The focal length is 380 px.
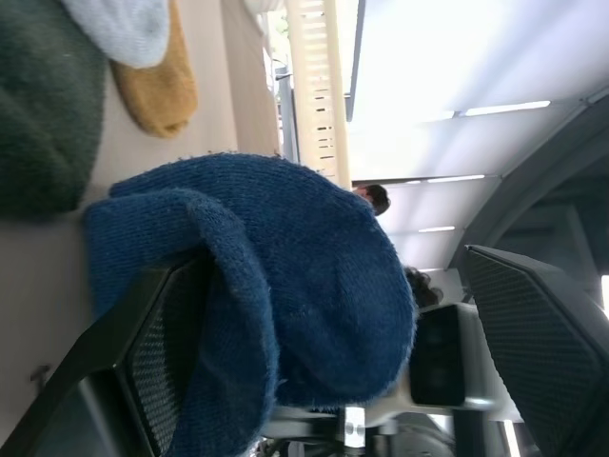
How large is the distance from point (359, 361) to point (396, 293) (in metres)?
0.020

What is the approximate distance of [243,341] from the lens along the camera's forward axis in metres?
0.094

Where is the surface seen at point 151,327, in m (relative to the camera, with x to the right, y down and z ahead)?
(-0.027, 0.017, 0.065)

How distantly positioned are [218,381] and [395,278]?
0.052 metres

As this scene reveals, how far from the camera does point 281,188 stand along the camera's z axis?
10.2 cm

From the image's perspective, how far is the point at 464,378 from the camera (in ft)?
0.483

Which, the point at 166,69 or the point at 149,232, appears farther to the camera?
the point at 166,69

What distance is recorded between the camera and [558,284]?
0.070 meters

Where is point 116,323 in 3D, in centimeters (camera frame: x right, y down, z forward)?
(-3.2, 1.6, 6.4)

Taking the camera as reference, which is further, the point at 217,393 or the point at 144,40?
the point at 144,40

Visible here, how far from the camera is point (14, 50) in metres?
0.083

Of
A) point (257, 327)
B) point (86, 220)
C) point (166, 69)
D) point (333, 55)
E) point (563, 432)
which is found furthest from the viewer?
point (333, 55)

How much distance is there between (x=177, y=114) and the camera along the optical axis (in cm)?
18.4

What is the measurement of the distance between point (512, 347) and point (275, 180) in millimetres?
68

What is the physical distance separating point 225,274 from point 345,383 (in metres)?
0.043

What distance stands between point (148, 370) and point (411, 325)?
0.061 meters

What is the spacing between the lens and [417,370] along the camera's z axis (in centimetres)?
16.3

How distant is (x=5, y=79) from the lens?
81 millimetres

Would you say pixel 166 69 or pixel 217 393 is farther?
pixel 166 69

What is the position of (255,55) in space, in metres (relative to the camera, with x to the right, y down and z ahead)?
(-0.063, -0.220, 0.469)

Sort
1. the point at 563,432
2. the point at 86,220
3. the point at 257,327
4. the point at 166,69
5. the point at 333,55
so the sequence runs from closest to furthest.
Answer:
the point at 563,432
the point at 257,327
the point at 86,220
the point at 166,69
the point at 333,55

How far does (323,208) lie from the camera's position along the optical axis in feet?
0.327
